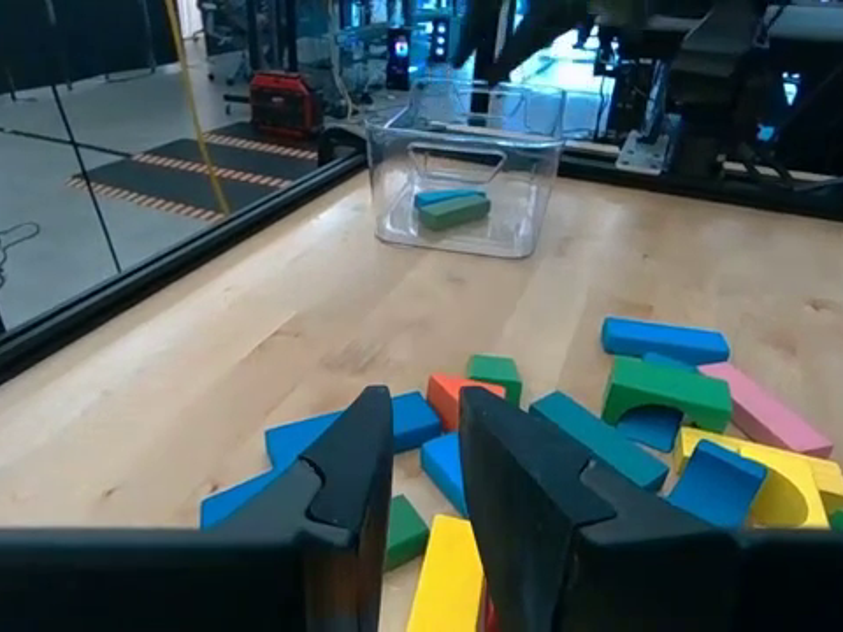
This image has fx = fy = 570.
Best lateral move for the gripper to line up with the green block at x=645, y=383: right.
For the long blue block at x=559, y=409 to line up with the gripper, a person would need to move it in this view to the left.
